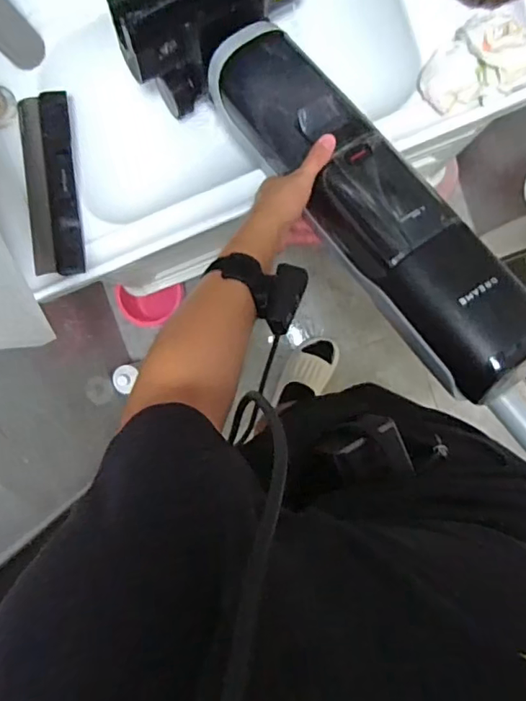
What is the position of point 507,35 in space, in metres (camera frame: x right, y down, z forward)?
(0.311, -0.402, 0.699)

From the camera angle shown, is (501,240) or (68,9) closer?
(68,9)

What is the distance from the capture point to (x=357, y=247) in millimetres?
630

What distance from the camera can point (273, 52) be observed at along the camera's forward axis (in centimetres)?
68.3

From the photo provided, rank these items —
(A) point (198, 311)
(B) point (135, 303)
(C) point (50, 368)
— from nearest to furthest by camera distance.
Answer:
(A) point (198, 311) → (C) point (50, 368) → (B) point (135, 303)

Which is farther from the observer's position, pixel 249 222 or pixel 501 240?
pixel 501 240

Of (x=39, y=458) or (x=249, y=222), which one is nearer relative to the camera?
(x=249, y=222)

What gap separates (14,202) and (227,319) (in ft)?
1.568

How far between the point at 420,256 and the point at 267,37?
0.368 m

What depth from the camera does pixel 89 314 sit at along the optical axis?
1362mm

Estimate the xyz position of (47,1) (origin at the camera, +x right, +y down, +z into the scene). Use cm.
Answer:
(-32.7, -52.7, 77.9)

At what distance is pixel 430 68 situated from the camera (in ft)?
2.389

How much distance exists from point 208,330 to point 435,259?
27.9cm

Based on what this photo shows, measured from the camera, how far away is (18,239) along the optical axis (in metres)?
0.763

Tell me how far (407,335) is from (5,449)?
590mm

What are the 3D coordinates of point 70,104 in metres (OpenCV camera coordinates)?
(-0.305, -0.387, 0.812)

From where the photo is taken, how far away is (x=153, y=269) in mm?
1149

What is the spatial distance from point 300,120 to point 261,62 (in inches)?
4.11

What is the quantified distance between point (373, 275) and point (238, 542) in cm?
38.3

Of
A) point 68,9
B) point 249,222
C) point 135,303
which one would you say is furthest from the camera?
point 135,303

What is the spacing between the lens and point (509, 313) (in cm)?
58.0

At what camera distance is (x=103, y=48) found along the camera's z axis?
2.690ft

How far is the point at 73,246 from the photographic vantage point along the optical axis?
75.5cm
